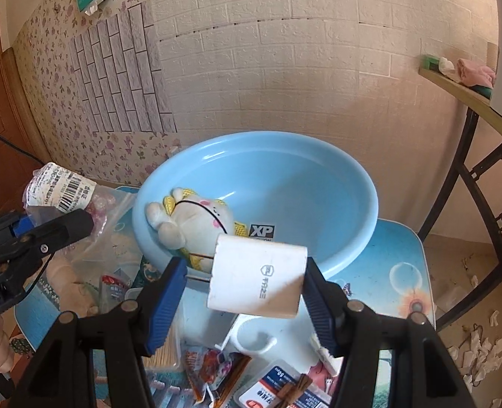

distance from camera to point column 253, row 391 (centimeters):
13.1
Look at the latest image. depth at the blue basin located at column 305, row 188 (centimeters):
31.3
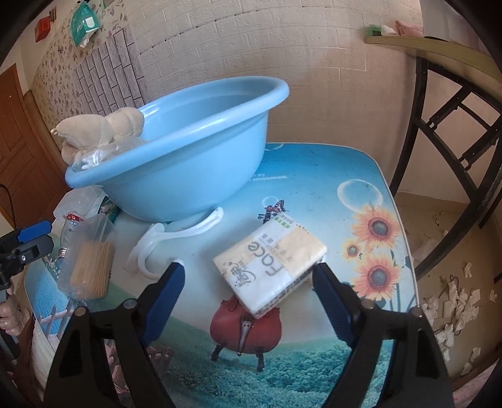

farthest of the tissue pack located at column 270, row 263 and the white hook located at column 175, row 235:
white hook
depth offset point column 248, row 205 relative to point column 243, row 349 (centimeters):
8.5
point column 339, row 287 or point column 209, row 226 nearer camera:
point column 339, row 287
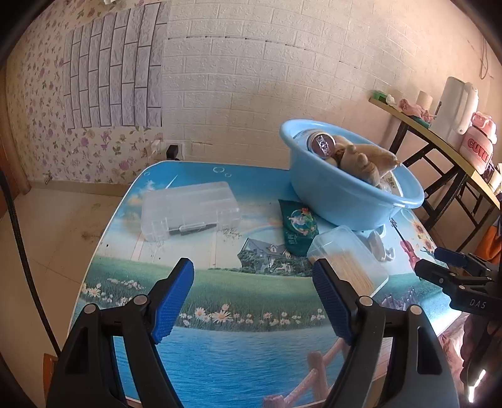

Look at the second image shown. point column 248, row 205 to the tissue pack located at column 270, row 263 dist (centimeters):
8.0
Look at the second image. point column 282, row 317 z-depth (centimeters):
10.7
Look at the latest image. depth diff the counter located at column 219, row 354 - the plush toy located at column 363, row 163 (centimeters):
-4.6
